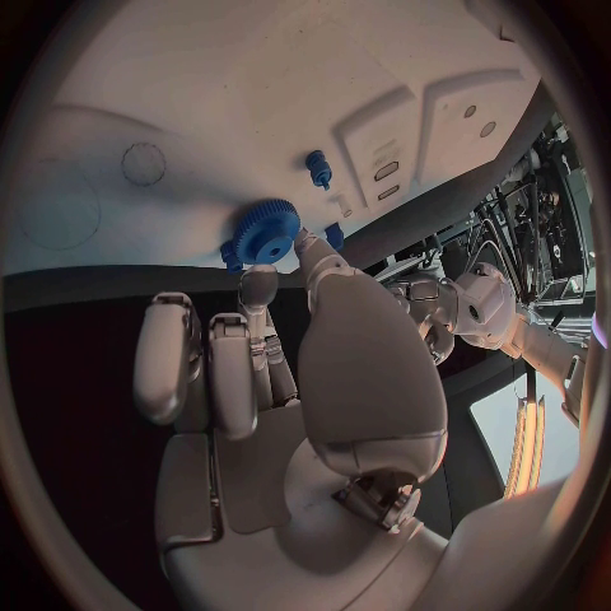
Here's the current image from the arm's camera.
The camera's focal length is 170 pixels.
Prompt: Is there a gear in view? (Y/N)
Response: Y

